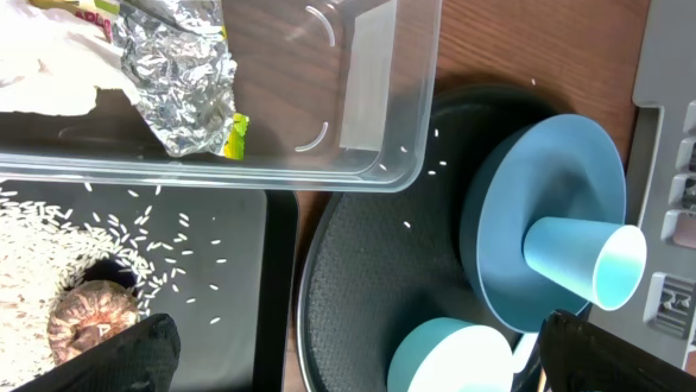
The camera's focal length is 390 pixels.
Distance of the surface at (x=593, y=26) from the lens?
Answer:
From the viewpoint of this photo, the surface at (x=593, y=26) is 15.6 inches away.
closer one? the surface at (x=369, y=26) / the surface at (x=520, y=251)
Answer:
Between the surface at (x=369, y=26) and the surface at (x=520, y=251), the one more in the foreground is the surface at (x=369, y=26).
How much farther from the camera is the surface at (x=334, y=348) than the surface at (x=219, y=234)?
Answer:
Relative to the surface at (x=219, y=234), the surface at (x=334, y=348) is further back by 2.1 inches.
